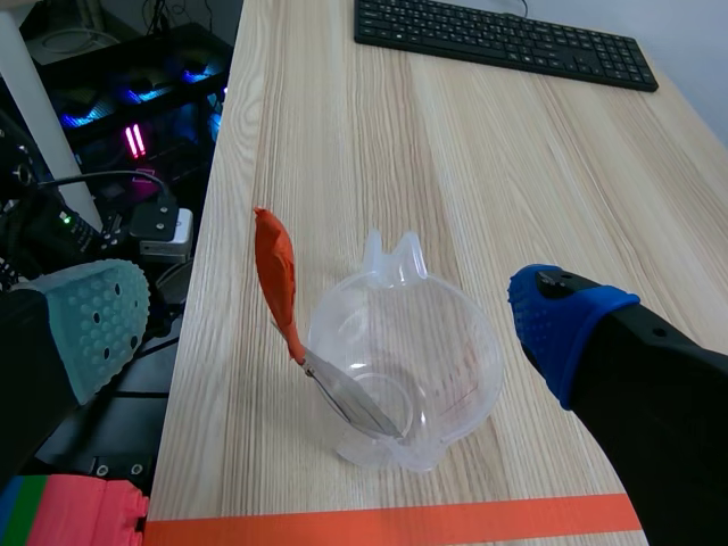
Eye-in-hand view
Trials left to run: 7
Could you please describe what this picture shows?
A clear plastic container with an orange-handled metal utensil resting in it sits between two gripper fingers, with a black keyboard further back.

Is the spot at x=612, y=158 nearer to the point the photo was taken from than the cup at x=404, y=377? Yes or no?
No

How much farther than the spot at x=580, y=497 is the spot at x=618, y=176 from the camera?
199 mm

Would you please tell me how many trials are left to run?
There are 7 trials left to run.

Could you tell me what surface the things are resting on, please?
A light wood-grain tabletop.

